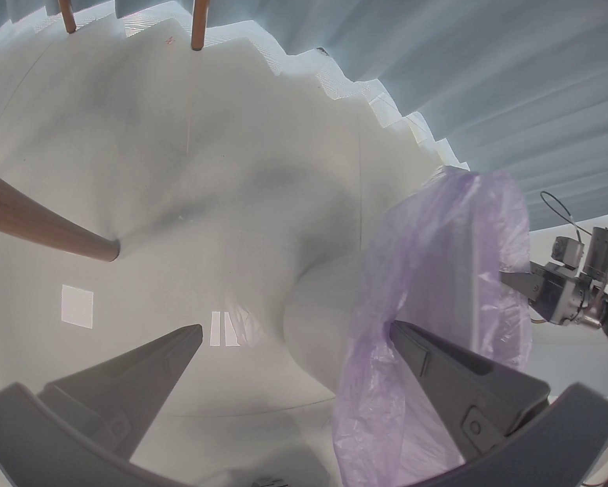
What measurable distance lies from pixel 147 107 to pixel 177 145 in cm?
9.6

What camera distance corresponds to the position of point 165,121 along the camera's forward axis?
0.820 feet

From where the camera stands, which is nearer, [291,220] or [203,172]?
[203,172]

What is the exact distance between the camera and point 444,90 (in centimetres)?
37.7

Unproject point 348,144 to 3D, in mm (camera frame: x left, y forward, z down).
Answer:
(-106, 432, -227)

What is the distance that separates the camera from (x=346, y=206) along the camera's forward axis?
409mm

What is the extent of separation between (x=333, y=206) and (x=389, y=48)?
39.5cm

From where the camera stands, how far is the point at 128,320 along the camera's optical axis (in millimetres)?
214

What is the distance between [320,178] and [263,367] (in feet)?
1.15

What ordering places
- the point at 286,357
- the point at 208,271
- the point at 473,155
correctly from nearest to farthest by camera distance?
the point at 208,271 → the point at 286,357 → the point at 473,155

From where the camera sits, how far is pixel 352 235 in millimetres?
412

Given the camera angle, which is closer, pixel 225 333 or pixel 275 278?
pixel 225 333

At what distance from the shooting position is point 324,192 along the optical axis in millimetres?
384

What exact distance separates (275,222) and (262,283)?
0.10 metres

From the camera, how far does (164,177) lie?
0.824ft

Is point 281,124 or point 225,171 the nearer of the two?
point 225,171

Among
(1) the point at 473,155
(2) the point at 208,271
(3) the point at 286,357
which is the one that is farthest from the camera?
(1) the point at 473,155

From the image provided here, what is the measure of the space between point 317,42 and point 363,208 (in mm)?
419

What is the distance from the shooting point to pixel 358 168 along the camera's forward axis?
0.44 meters

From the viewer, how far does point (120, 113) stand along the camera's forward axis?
0.698 feet

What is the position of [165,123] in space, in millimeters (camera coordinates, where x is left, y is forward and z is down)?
(222, 250, -190)

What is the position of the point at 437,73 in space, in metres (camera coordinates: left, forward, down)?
(-0.345, 0.356, -0.417)

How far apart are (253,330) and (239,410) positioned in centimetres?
14.1
